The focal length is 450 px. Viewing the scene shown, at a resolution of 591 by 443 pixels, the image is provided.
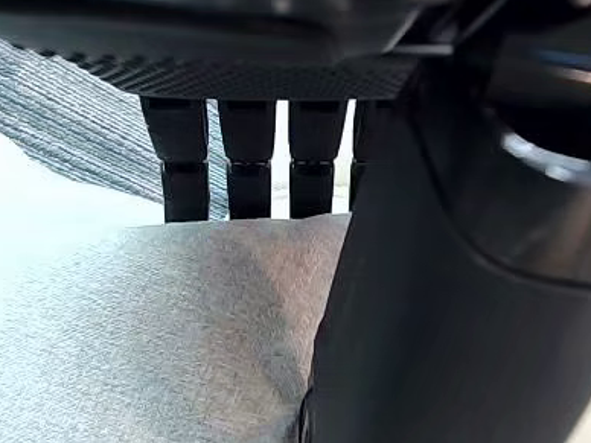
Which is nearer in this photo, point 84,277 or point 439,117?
point 439,117

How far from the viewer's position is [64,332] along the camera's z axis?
10.4cm

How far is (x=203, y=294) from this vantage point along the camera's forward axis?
0.354 feet

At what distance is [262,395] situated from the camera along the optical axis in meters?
0.101

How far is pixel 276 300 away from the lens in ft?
0.348

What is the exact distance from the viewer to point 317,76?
0.232 ft

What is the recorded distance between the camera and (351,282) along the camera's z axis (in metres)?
0.061

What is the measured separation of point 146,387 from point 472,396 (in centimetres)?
7.6

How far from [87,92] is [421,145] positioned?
1.415 ft

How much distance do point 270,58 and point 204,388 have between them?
0.076 m

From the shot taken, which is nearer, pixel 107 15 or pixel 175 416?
pixel 107 15

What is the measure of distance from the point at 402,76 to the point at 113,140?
41.0 centimetres

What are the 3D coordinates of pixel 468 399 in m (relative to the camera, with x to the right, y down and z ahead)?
(0.018, 0.019, 0.049)

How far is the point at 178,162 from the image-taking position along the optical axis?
13.0cm

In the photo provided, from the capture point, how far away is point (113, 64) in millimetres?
64

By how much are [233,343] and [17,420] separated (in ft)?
0.159

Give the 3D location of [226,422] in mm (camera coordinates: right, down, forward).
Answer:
(-15, 44, 100)

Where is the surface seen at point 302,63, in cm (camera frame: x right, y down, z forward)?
(0.1, -1.9, 5.5)

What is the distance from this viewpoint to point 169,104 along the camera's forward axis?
0.112 m

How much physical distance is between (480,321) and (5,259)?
11.1 centimetres
